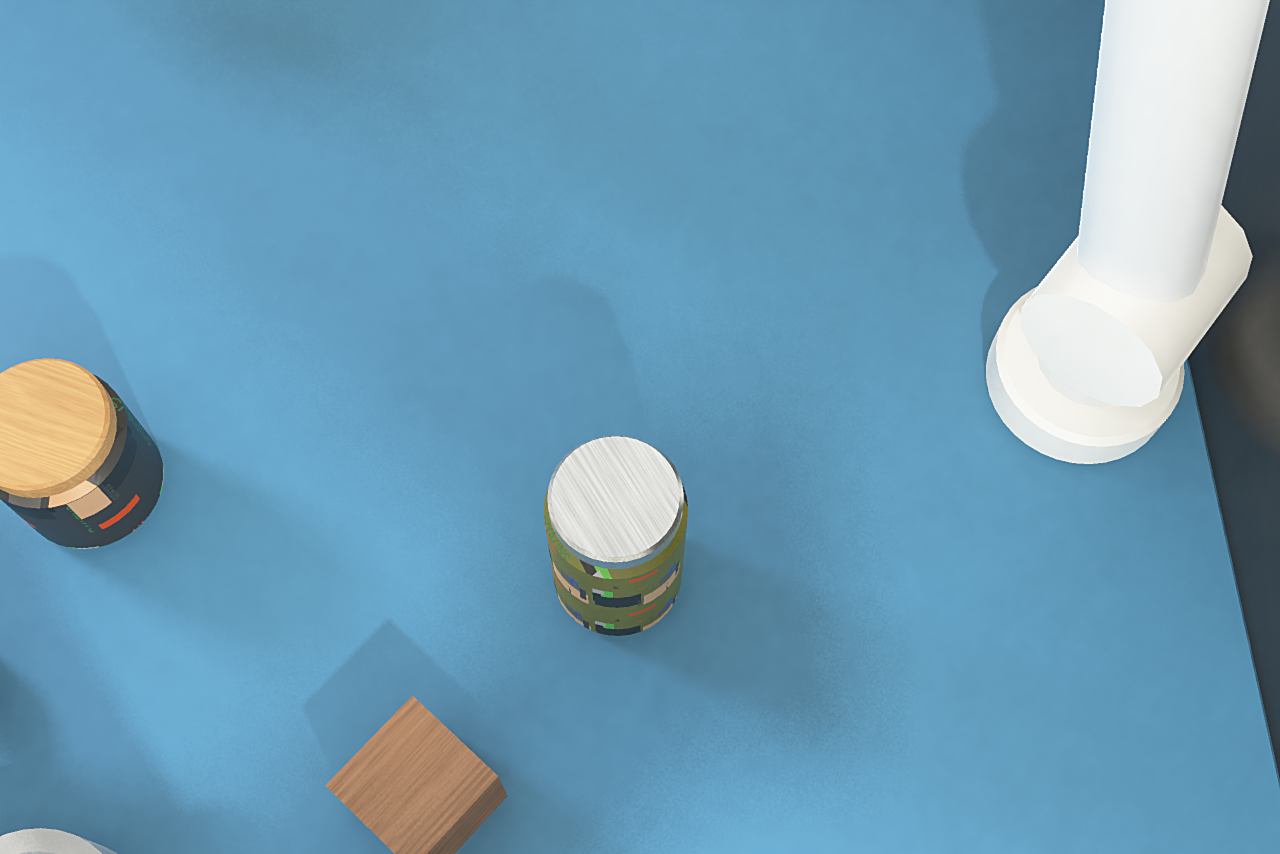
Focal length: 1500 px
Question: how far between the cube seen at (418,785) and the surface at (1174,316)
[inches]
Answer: 17.4

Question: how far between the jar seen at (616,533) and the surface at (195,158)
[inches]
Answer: 16.6

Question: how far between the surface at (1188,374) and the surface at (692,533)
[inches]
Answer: 12.4

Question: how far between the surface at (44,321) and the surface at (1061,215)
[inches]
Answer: 24.8

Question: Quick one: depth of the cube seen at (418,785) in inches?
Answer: 29.2

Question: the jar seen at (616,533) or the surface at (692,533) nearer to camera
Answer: jar seen at (616,533)

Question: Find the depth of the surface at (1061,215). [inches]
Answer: 37.0

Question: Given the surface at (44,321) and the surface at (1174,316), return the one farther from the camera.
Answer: surface at (44,321)

